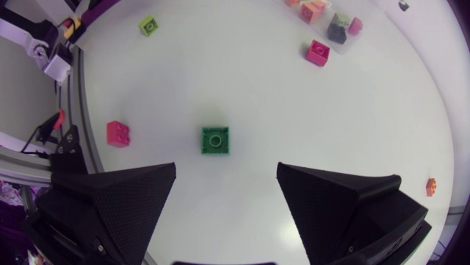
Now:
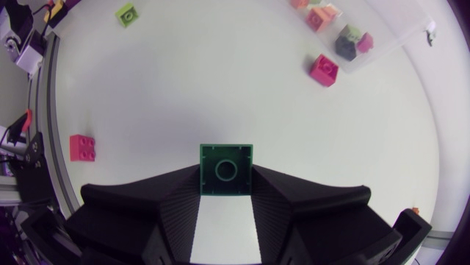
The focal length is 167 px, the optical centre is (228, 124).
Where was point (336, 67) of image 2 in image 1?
[328, 48]
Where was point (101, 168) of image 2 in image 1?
[135, 150]
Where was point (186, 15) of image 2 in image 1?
[198, 22]
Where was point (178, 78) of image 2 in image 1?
[199, 71]
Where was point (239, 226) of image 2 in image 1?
[259, 188]
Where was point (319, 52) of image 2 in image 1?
[311, 39]
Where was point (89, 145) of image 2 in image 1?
[125, 130]
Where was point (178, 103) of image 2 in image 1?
[200, 89]
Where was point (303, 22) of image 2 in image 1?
[297, 16]
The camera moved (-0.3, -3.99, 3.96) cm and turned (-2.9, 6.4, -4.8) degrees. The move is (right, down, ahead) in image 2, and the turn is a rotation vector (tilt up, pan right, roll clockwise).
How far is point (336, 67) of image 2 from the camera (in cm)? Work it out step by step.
Match in image 1: (328, 48)
Lens distortion: too large to triangulate
Depth ≈ 18.1 cm
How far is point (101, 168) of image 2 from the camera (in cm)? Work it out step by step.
Match in image 1: (135, 150)
Lens distortion: too large to triangulate
Depth ≈ 15.7 cm
